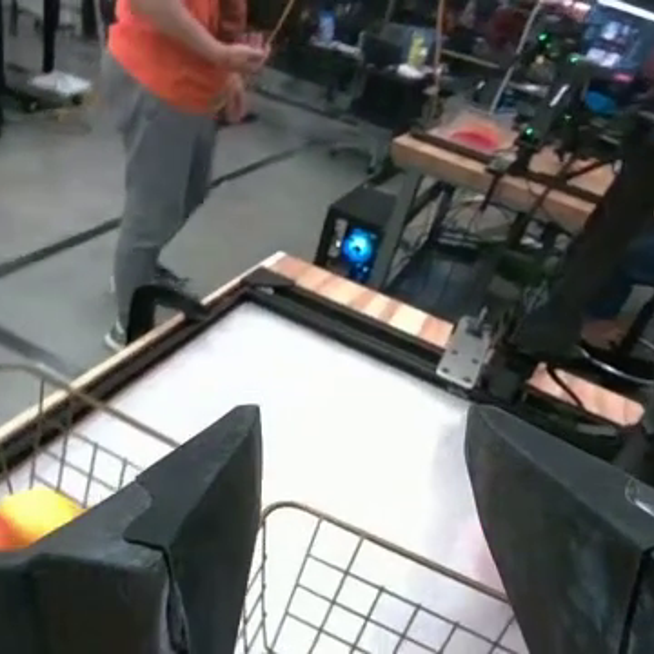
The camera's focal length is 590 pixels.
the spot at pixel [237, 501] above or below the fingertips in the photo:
below
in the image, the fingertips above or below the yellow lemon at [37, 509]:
above
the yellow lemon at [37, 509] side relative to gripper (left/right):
left
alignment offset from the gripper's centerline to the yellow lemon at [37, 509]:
left: 21 centimeters, then down: 21 centimeters
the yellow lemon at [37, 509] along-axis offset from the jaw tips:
26 centimeters
